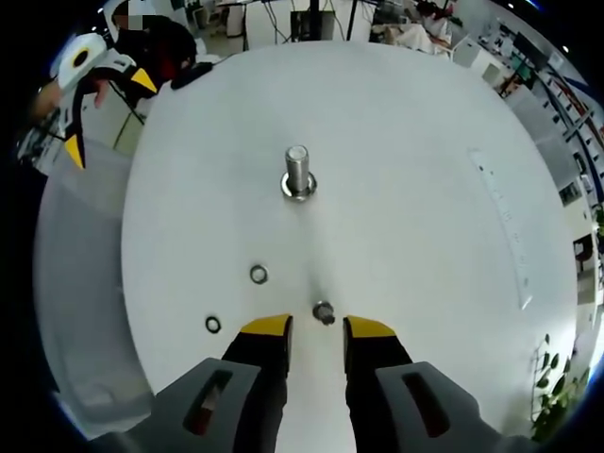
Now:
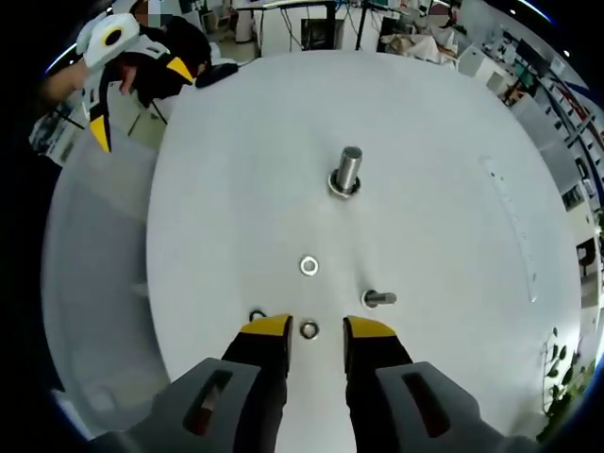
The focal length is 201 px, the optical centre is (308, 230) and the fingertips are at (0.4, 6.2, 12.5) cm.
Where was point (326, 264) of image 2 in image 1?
[277, 273]
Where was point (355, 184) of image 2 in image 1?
[310, 186]
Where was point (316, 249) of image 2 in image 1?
[268, 257]
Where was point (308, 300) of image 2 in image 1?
[259, 310]
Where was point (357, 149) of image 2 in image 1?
[302, 149]
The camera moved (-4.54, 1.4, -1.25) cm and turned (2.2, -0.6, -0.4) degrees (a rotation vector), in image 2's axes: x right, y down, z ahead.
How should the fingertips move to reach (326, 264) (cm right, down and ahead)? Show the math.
Same point in image 1: (277, 273)
Lens distortion: small
Corrected for the turn = (277, 273) rotated by (-2.2, 0.6, 0.4) degrees = (279, 281)
Shift in x = 279 − 326 = -47 px
Pixels from centre = 279 − 308 = -29 px
Depth = (focal length × move right − pixels from centre × move ahead) ÷ shift = (201 × (-4.54) − (-29) × (-1.25)) ÷ (-47) = (-912.54 − 36.25) ÷ (-47) = -948.79 ÷ (-47) = 20.2 cm
Right of the camera = (x − centre x) × depth ÷ focal length = (326 − 308) × 20.2 ÷ 201 = 1.8 cm
Down from the camera = (y − centre y) × depth ÷ focal length = (264 − 230) × 20.2 ÷ 201 = 3.4 cm
Offset = (right, down, depth) − fingertips = (1.8, 3.4, 20.2) − (0.4, 6.2, 12.5) = (1.4, -2.8, 7.7) cm
Between the fingers? no
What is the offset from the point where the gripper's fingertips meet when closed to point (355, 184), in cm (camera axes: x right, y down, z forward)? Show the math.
Same point in image 1: (310, 186)
Lens distortion: small
Corrected for the turn = (310, 186) rotated by (-2.2, 0.6, 0.4) degrees = (312, 194)
Shift in x = 312 − 355 = -43 px
Pixels from centre = 312 − 308 = 4 px
Depth = (focal length × move right − pixels from centre × move ahead) ÷ shift = (201 × (-4.54) − 4 × (-1.25)) ÷ (-43) = (-912.54 − (-5)) ÷ (-43) = -907.54 ÷ (-43) = 21.1 cm
Right of the camera ≈ 5.0 cm
Down from the camera ≈ -5.1 cm
Offset = (right, down, depth) − fingertips = (5.0, -5.1, 21.1) − (0.4, 6.2, 12.5) = (4.6, -11.3, 8.6) cm
Between the fingers? no
